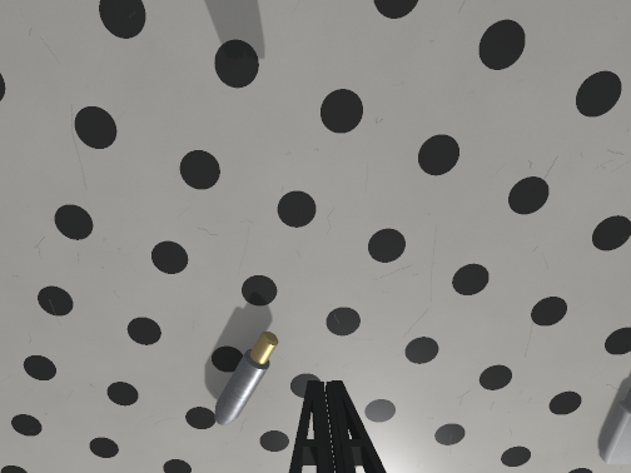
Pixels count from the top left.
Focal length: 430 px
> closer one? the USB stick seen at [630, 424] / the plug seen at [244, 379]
the plug
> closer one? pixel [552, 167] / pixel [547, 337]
pixel [552, 167]
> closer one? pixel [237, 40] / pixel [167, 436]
pixel [237, 40]
